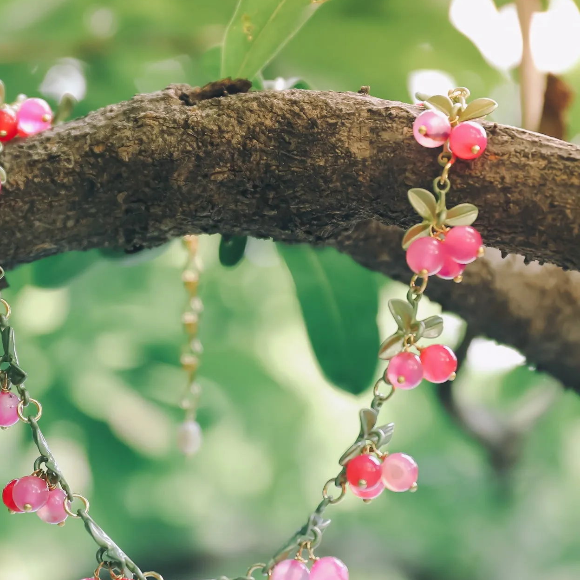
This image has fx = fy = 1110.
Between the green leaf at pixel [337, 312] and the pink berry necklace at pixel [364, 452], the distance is 7 centimetres.
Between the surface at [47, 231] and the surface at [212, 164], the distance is 4 centimetres.
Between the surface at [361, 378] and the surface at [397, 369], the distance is 7 centimetres.
